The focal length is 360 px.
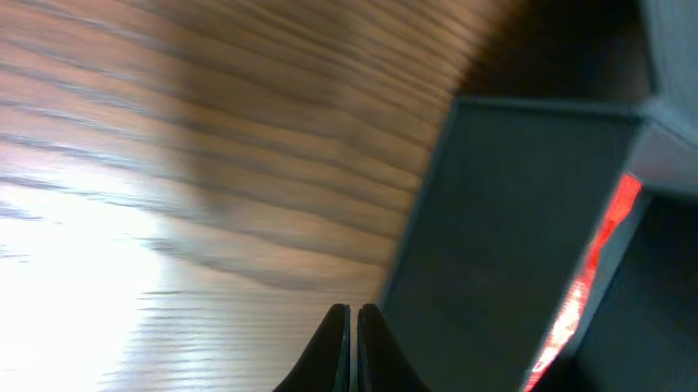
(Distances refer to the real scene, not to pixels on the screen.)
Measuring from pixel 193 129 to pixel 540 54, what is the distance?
16.6 centimetres

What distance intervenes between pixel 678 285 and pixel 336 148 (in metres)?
0.24

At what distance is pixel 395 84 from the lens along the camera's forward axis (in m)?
0.15

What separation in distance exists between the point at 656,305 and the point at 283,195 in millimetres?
258

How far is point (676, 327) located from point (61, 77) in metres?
0.34

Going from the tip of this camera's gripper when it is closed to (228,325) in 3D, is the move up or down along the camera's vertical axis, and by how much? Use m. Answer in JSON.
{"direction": "down", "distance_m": 0.022}

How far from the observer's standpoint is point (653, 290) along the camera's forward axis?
0.24 m

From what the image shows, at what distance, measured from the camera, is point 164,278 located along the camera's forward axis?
0.14m

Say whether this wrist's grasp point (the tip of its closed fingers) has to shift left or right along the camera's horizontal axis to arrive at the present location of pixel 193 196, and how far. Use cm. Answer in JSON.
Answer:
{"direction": "left", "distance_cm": 5.8}

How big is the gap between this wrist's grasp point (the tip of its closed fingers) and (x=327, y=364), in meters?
0.03

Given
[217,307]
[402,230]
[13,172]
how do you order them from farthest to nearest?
[402,230]
[217,307]
[13,172]

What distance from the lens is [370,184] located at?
159 millimetres

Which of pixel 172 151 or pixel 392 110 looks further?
pixel 392 110

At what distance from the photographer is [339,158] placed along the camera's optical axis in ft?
0.49

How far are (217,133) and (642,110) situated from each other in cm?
13.2

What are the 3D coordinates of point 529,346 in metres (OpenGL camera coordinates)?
(0.056, -0.048, -0.111)

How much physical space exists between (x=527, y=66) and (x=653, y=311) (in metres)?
0.19

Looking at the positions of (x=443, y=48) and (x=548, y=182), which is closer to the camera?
(x=548, y=182)

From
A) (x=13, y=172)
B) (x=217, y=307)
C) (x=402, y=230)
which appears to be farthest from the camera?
(x=402, y=230)

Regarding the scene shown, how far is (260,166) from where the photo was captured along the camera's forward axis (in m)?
0.14

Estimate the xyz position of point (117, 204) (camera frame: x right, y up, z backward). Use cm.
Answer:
(-8.1, -0.3, -12.1)

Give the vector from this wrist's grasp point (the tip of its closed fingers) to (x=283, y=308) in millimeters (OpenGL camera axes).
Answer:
(-30, -17, -65)

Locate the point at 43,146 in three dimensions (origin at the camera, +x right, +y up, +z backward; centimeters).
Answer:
(-9.6, 1.6, -10.9)

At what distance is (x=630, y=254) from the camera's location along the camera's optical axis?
254mm

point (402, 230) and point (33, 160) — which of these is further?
point (402, 230)

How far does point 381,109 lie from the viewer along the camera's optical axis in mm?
151

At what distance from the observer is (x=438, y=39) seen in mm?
152
